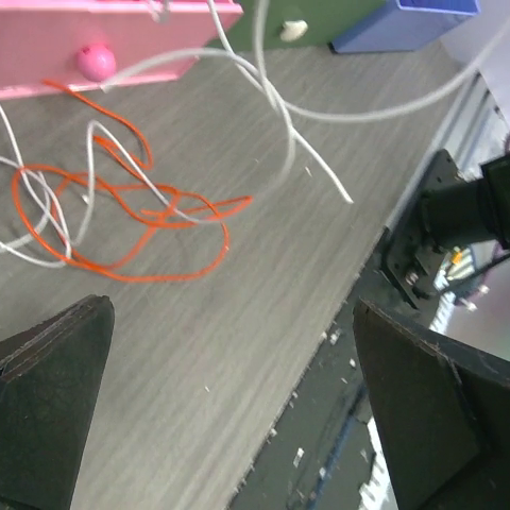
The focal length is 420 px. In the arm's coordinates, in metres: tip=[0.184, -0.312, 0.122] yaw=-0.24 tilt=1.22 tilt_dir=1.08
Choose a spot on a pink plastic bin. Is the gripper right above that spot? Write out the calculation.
Pink plastic bin: pixel (7, 49)
Going straight down, the gripper lands at: (127, 331)
Offset right in the image ~ -0.081 m
Offset up in the image ~ 0.114 m
Image right, in the arm's axes = (cos(yaw), sin(yaw)) = (cos(-0.24), sin(-0.24)) = (0.971, -0.238)
Image up, in the arm's axes = (-sin(yaw), cos(yaw)) = (0.238, 0.971)
Move = offset right * image right + offset up * image up = -0.081 * (0.971, -0.238) + 0.114 * (0.238, 0.971) = (-0.052, 0.130) m
Target = tip + move = (0.184, -0.312) + (-0.052, 0.130) = (0.132, -0.182) m
Distance to move = sqrt((-0.052)**2 + 0.130**2) = 0.140 m
Lined up (within 0.02 m)? 0.140 >= 0.02, so no
